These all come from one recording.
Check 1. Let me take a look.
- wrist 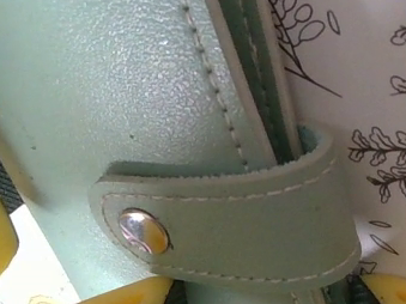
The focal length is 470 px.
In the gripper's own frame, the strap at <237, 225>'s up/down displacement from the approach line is 2.8 cm up.
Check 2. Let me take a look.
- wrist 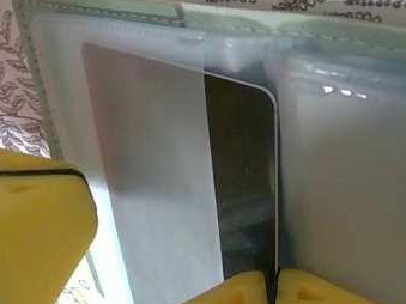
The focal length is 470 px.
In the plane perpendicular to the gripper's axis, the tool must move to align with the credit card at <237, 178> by 0.6 cm left and 2.2 cm up.
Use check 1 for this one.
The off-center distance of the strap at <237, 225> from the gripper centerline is 0.5 cm left.
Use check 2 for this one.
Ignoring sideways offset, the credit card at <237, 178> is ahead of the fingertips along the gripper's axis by 0.9 cm.
